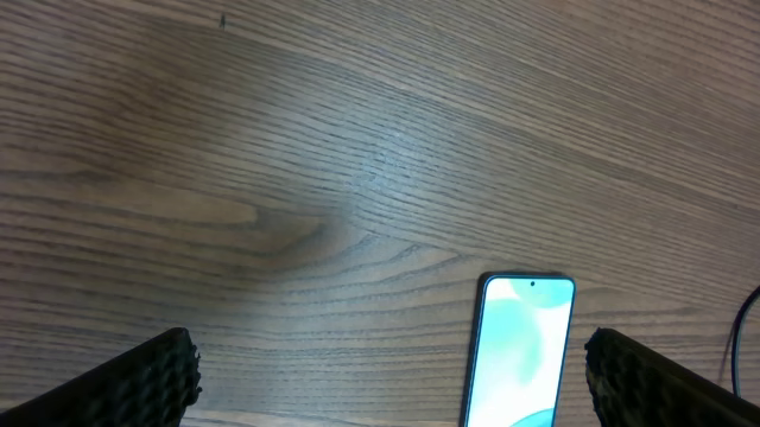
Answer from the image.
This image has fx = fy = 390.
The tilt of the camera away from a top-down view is 18°.
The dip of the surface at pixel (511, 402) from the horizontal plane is 2°.
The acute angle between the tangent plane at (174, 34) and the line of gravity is 90°.
